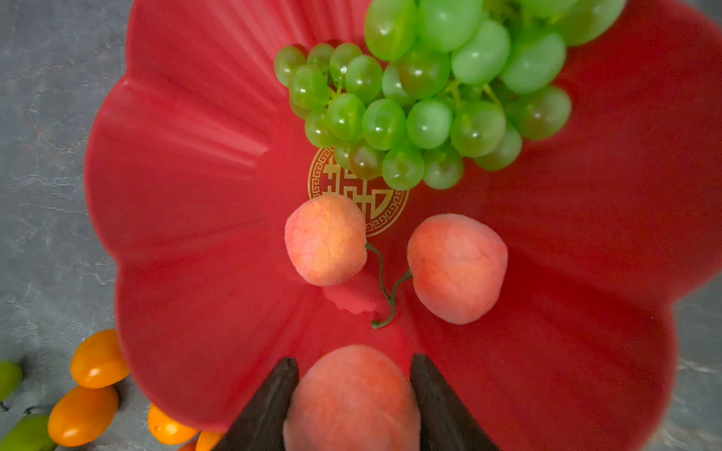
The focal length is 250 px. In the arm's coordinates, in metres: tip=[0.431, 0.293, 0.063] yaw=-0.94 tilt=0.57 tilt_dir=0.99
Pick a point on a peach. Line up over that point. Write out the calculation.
Peach: at (352, 410)
Going straight down, the gripper lands at: (354, 369)
Gap right in the picture ≈ 0.004 m
Gap up in the picture ≈ -0.001 m
Picture right, in the arm's axes = (cos(yaw), sin(yaw)) = (cos(-0.94), sin(-0.94)) = (0.590, -0.808)
Picture up, in the arm's axes = (-sin(yaw), cos(yaw)) = (0.808, 0.590)
Move = gap right · picture right + gap up · picture up = 0.004 · (0.590, -0.808) + (-0.001) · (0.808, 0.590) = (0.002, -0.004) m
Goal = tip + move = (0.431, 0.293) + (0.002, -0.004) = (0.433, 0.289) m
Length of the move = √(0.002² + (-0.004)²) = 0.004 m
Lined up to begin with (within 0.02 m)? 0.004 < 0.02, so yes
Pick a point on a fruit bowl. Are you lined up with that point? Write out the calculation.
Fruit bowl: at (196, 195)
Going straight down, the gripper lands at: (354, 369)
Gap right in the picture ≈ -0.100 m
Gap up in the picture ≈ 0.068 m
Picture right, in the arm's axes = (cos(yaw), sin(yaw)) = (cos(-0.94), sin(-0.94)) = (0.590, -0.808)
Picture up, in the arm's axes = (-sin(yaw), cos(yaw)) = (0.808, 0.590)
Move = gap right · picture right + gap up · picture up = -0.100 · (0.590, -0.808) + 0.068 · (0.808, 0.590) = (-0.004, 0.121) m
Goal = tip + move = (0.431, 0.293) + (-0.004, 0.121) = (0.427, 0.414) m
Length of the move = √((-0.004)² + 0.121²) = 0.121 m
Lined up (within 0.02 m)? 0.121 ≥ 0.02, so no
